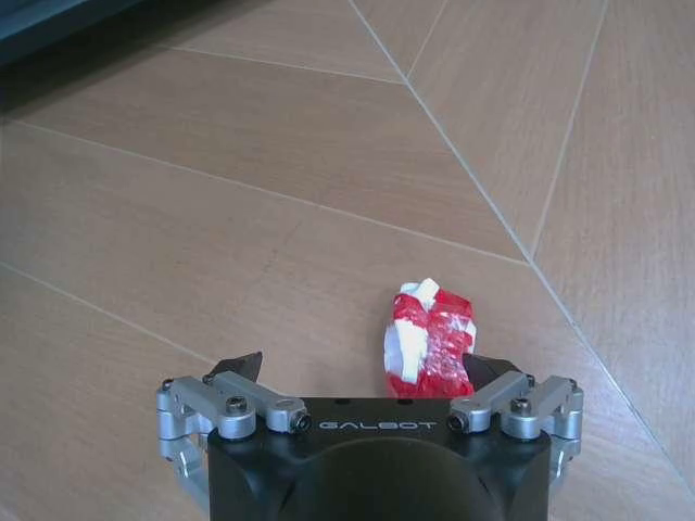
1. From the spot at <211, 102>, how far is the red-and-white wrapper at <429, 340> (millimeters)? Use a full sentence.
Taking depth into account, the spot at <211, 102> and the red-and-white wrapper at <429, 340> are 316 millimeters apart.
2. Which is more close to camera, the spot at <586, 252> or the spot at <211, 102>? Use a full sentence.
Between the spot at <586, 252> and the spot at <211, 102>, the lens is nearest to the spot at <586, 252>.
3. Along the viewing direction, how far away is the red-and-white wrapper at <429, 340> (millimeters)? Use a full sentence.
The depth at the red-and-white wrapper at <429, 340> is 254 millimeters.
4. Find the depth of the spot at <253, 36>. (in millimeters) Use a full sentence.
The spot at <253, 36> has a depth from the camera of 447 millimeters.
